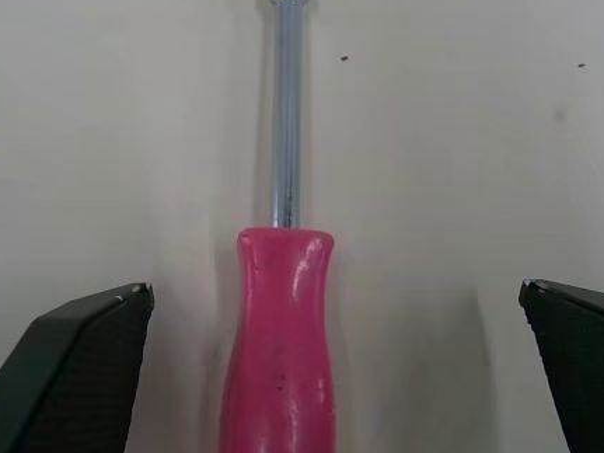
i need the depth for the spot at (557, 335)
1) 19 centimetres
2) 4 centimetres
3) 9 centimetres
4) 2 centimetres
3
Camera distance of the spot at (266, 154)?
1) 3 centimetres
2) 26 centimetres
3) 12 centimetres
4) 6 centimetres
3
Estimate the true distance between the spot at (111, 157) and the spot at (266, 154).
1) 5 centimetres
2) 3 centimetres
2
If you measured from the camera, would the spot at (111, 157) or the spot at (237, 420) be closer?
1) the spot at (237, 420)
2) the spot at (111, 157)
1
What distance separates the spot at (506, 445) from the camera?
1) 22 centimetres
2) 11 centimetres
2
